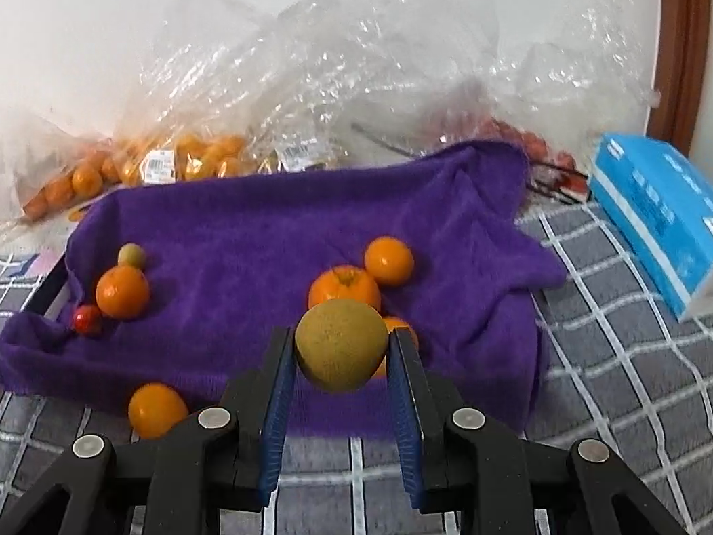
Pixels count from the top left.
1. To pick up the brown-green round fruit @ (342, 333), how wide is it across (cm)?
2.5 cm.
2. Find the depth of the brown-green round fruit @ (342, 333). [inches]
4.3 in.
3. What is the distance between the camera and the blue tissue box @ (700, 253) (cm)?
18.4 cm.
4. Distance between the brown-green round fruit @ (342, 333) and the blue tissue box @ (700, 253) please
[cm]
23.1 cm.
